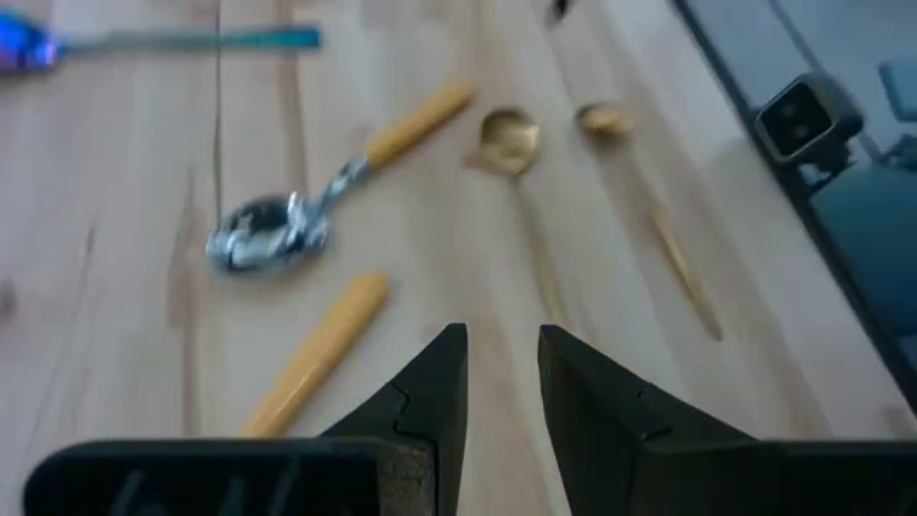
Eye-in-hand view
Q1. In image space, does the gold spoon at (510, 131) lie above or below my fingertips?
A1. above

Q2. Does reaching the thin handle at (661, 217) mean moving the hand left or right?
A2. right

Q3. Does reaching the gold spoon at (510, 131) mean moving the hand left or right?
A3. right

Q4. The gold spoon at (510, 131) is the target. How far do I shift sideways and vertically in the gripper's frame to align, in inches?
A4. right 0.7 in; up 1.3 in

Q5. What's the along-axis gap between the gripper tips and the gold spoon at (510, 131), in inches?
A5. 7.6 in

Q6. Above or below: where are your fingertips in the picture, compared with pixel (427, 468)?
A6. above

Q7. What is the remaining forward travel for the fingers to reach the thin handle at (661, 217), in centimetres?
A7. 18.8 cm

